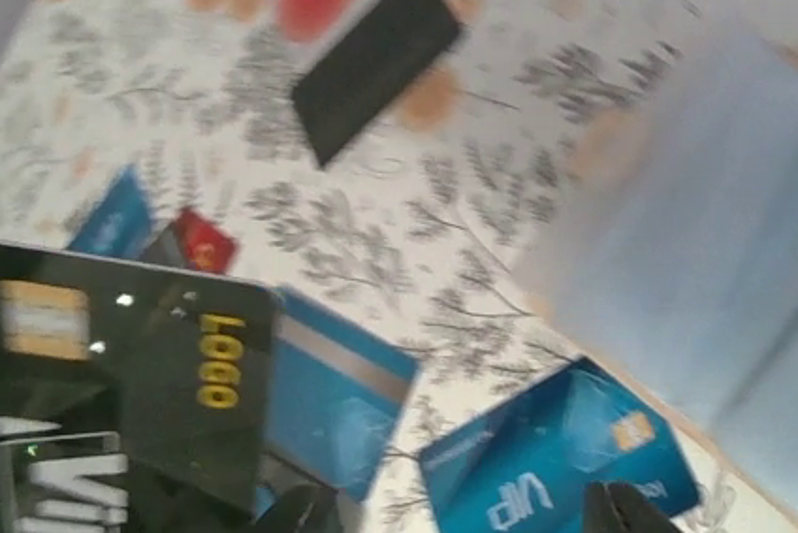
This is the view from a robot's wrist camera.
Which side of the blue card at pixel column 576, row 434, left or right, should a spoon go if it must sit between the blue card at pixel column 576, row 434 and the black card at pixel column 403, row 32 in the picture?
a: left
b: right
-> a
If the robot finishes with the black card at pixel column 403, row 32 and moves on to the blue card at pixel column 576, row 434, is its sideways motion in the image to the right or left?
a: left
b: right
-> b
